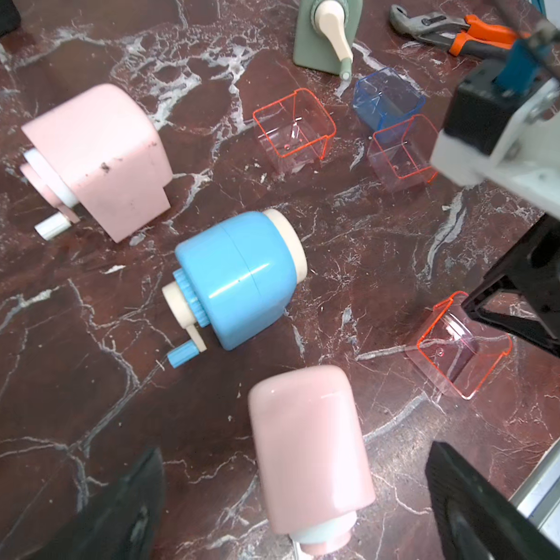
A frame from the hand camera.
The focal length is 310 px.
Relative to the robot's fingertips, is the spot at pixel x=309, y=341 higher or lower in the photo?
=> higher
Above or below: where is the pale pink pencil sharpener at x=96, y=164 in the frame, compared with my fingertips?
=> above
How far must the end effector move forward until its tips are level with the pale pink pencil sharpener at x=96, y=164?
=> 16.0 cm
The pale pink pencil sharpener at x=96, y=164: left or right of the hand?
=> left
